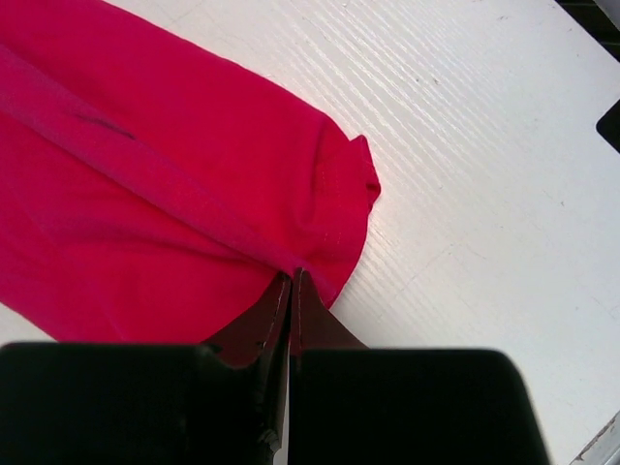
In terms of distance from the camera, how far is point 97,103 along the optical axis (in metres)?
0.189

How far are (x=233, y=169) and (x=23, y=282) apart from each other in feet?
0.377

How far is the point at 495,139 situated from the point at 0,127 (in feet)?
0.841

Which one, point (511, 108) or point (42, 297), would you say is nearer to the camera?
point (42, 297)

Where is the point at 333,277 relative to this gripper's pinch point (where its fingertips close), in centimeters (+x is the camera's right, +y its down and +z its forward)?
(1.8, 0.3, 3.7)

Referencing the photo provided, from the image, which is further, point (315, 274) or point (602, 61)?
point (602, 61)

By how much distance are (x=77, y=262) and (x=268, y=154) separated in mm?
107

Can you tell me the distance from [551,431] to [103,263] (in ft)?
0.807

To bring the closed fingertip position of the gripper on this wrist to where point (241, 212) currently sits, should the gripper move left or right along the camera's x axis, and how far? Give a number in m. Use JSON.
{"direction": "left", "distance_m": 0.027}

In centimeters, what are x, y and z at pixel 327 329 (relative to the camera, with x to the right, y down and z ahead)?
(0.4, 2.1, 8.8)

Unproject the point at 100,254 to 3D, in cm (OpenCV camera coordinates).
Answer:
(-10.2, 0.8, 18.3)

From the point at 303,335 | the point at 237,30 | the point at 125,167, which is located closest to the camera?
the point at 303,335

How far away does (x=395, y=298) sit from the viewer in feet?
0.658

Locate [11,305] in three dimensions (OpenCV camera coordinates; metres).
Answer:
(-0.147, 0.033, 0.184)

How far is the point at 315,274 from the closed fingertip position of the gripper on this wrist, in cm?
3.2

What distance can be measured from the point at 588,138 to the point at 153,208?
23.5cm

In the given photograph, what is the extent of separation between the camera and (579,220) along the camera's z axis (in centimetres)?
20.5

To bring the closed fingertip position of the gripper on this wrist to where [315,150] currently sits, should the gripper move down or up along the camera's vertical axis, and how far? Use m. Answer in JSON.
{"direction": "up", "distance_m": 0.060}

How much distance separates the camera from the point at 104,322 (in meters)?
0.182

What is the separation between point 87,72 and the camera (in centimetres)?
18.9

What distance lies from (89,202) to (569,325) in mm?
254

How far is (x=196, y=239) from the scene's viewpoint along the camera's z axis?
0.594ft

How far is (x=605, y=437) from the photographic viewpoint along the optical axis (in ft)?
0.657

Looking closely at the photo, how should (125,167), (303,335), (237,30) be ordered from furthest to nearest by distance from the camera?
(237,30) > (125,167) > (303,335)

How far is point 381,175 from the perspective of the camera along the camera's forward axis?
20.4 cm

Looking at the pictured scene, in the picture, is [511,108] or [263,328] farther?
[511,108]

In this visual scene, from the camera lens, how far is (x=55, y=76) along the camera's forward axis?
189 millimetres
